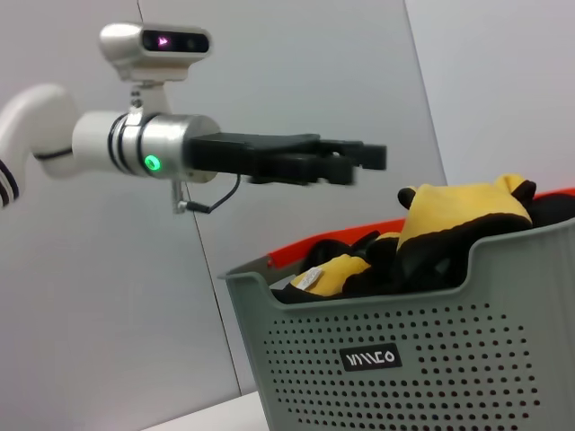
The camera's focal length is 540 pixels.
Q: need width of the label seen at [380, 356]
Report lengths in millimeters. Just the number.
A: 23
